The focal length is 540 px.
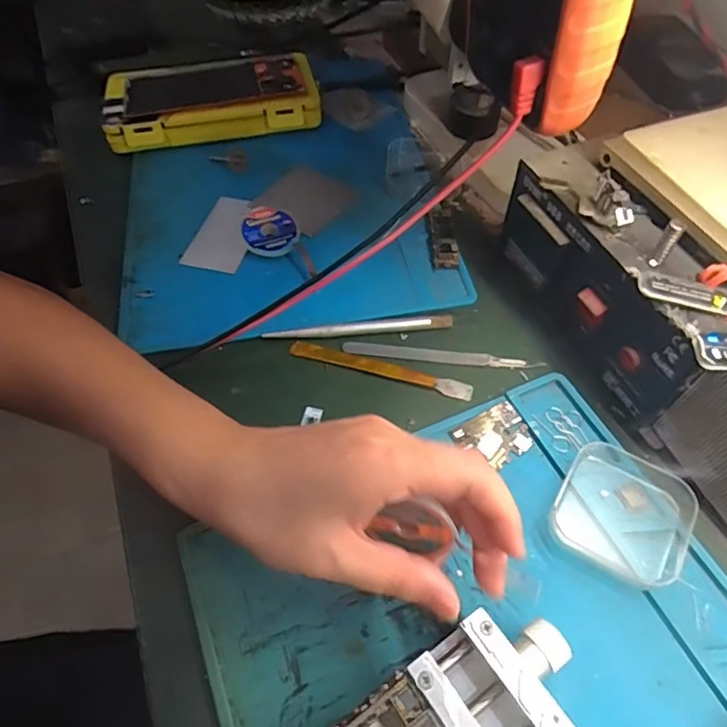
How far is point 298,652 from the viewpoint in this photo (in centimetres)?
25.5

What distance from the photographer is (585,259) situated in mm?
307

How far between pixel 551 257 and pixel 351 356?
0.139 meters

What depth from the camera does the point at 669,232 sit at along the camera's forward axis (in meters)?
0.264

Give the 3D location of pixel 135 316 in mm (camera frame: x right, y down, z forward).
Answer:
(-159, -33, 374)

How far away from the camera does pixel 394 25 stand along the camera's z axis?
1.897ft

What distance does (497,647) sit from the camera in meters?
0.229

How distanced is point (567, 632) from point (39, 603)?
107.1 cm

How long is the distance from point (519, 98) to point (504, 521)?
0.620ft

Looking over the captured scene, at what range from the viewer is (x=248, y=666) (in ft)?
0.825

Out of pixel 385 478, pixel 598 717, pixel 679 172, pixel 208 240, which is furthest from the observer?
pixel 208 240

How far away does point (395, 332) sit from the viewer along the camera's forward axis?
366 mm

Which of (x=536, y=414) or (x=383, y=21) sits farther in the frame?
(x=383, y=21)

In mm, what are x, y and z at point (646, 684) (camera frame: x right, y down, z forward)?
(130, 147, 247)

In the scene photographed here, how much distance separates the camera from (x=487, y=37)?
10.56 inches

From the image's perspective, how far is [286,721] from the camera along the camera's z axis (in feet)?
0.787

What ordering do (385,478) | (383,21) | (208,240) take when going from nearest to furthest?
(385,478), (208,240), (383,21)

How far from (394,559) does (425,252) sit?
0.805ft

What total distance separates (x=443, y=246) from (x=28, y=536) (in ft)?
3.443

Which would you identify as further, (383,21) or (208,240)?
(383,21)

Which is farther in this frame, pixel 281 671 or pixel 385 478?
pixel 281 671

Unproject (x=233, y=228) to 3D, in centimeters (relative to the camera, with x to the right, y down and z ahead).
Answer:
(-9.7, -10.1, 40.2)

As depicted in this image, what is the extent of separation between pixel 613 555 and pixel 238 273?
0.988ft
